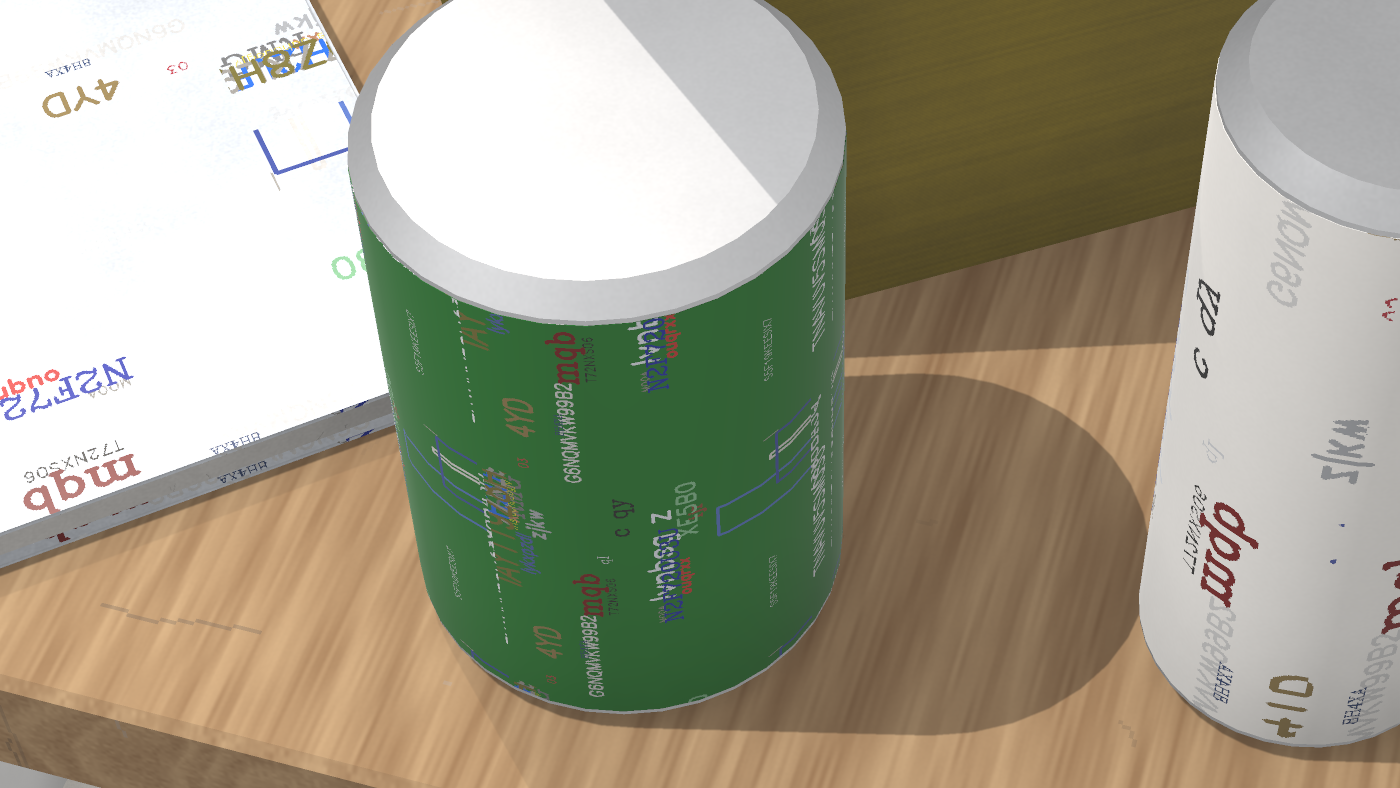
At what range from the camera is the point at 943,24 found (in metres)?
0.503

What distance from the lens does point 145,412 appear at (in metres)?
0.528

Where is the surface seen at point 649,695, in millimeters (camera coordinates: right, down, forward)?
(-8, 50, 486)

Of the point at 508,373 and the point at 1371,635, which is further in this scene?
the point at 1371,635

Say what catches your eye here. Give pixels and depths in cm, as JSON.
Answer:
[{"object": "can", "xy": [612, 334], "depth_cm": 41.4}]

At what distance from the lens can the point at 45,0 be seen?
596mm

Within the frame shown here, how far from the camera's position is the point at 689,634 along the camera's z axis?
475mm

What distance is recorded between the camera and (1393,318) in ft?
1.303

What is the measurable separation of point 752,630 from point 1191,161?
0.137m

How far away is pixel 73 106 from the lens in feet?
1.892

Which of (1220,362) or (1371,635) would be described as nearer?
(1220,362)

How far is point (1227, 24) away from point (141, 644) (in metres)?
0.222

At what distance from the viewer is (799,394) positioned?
44.7 centimetres

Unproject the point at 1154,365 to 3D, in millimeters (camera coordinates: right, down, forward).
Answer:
(84, -5, 539)

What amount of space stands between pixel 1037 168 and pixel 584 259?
15.1 centimetres

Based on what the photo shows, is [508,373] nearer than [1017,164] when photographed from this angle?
Yes

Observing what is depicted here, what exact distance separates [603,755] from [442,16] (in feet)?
0.421

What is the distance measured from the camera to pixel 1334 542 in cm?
43.8
